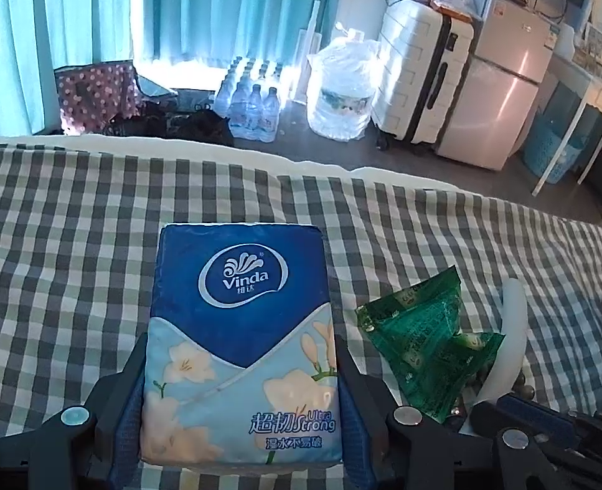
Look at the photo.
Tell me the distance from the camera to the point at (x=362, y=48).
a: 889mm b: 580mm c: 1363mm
c
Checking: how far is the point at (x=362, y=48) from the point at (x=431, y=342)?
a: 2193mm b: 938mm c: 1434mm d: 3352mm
c
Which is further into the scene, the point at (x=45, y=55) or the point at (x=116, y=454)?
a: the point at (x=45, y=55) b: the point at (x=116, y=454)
a
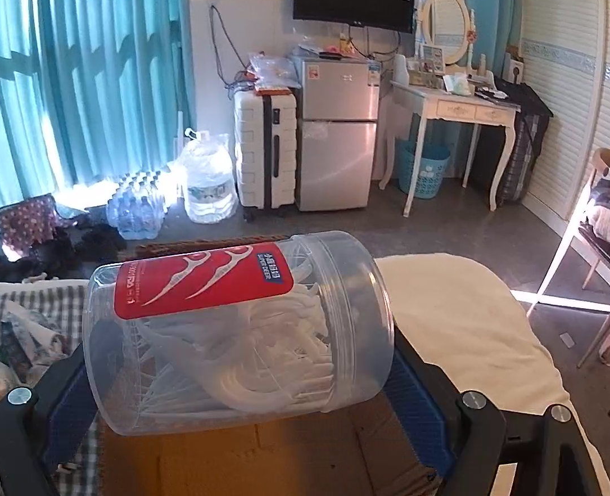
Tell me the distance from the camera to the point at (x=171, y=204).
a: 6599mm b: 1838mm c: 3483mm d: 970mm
b
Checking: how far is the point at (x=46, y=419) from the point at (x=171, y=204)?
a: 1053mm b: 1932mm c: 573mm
b
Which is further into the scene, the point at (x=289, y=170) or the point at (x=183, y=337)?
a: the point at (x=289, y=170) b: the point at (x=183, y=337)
a
